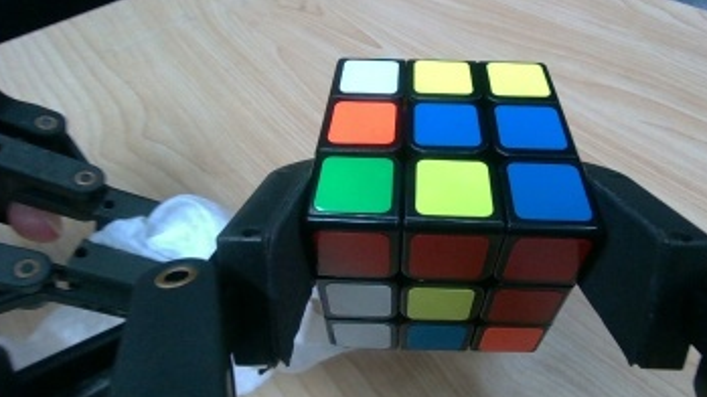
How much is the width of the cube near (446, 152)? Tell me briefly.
The cube near (446, 152) measures 5.3 centimeters across.
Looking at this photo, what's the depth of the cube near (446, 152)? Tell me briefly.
Seen from the camera, the cube near (446, 152) lies at a depth of 8.7 centimeters.
